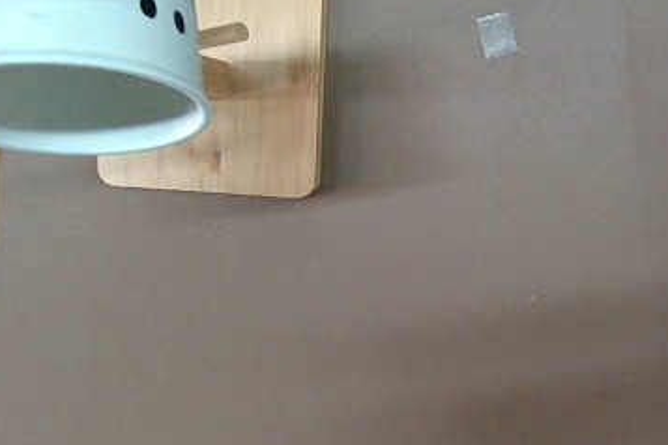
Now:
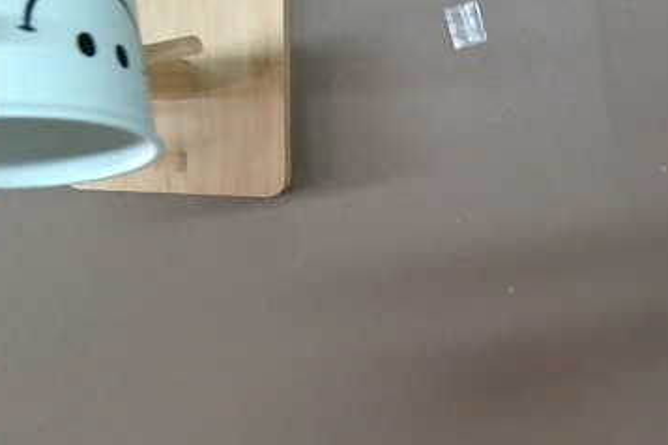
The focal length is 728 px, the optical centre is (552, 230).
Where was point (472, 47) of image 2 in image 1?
[502, 57]
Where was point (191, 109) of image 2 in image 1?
[227, 110]
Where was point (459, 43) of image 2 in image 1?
[490, 53]
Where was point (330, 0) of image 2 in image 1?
[366, 9]
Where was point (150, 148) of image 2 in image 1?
[199, 116]
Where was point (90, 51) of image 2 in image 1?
[151, 13]
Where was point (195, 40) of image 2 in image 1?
[242, 27]
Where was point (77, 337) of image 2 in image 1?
[101, 334]
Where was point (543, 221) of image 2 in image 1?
[567, 229]
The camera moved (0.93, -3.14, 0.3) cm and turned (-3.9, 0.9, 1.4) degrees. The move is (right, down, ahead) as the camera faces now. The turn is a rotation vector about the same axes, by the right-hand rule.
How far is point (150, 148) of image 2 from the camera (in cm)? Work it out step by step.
Match in image 1: (199, 116)
Lens distortion: small
Corrected for the turn = (199, 116) rotated by (3.9, -0.9, -1.4) degrees = (177, 73)
Disparity in y = 73 − 148 = -75 px
Pixels from centre = 73 − 230 = -157 px
Depth = (focal length × move down − pixels from centre × move ahead) ÷ disparity = (728 × (-3.14) − (-157) × 0.3) ÷ (-75) = (-2285.92 − (-47.1)) ÷ (-75) = -2238.82 ÷ (-75) = 29.9 cm
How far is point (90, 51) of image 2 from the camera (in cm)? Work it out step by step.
Match in image 1: (151, 13)
Lens distortion: small
Corrected for the turn = (151, 13) rotated by (3.9, -0.9, -1.4) degrees = (121, -34)
Disparity in y = -34 − 51 = -85 px
Pixels from centre = -34 − 230 = -264 px
Depth = (focal length × move down − pixels from centre × move ahead) ÷ disparity = (728 × (-3.14) − (-264) × 0.3) ÷ (-85) = (-2285.92 − (-79.2)) ÷ (-85) = -2206.72 ÷ (-85) = 26.0 cm
